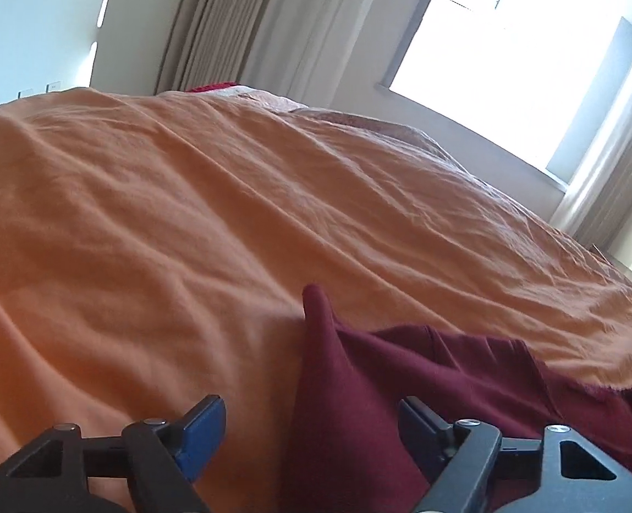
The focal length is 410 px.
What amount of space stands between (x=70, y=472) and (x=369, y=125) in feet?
1.98

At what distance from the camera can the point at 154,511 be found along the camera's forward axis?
5.8 cm

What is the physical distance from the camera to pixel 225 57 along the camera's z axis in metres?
2.27

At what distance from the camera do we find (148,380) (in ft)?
0.51

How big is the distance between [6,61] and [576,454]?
5.837 ft

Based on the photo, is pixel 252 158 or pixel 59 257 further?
pixel 252 158

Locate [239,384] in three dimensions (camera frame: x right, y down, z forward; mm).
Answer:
(-34, 57, 177)

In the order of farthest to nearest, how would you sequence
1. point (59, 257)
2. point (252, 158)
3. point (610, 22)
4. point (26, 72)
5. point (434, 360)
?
1. point (610, 22)
2. point (26, 72)
3. point (252, 158)
4. point (434, 360)
5. point (59, 257)

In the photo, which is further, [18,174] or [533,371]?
[533,371]

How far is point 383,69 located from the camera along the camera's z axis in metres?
2.31

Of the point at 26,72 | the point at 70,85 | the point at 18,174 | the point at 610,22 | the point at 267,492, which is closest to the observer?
the point at 267,492

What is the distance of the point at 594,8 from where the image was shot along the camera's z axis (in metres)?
2.27

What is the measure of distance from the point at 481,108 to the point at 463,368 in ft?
9.82

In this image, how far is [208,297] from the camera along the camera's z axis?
0.680 ft

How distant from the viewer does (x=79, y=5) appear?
51.98 inches

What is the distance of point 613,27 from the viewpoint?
88.17 inches

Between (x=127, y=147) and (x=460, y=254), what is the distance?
0.32m

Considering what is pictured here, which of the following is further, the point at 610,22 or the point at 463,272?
the point at 610,22

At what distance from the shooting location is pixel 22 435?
105 millimetres

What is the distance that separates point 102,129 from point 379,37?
236.0cm

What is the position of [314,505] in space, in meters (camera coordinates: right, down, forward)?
(0.000, 0.090, 0.131)

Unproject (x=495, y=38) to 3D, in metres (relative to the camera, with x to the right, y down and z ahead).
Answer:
(1.318, -1.670, 2.570)

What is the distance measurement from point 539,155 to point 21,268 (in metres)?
3.42
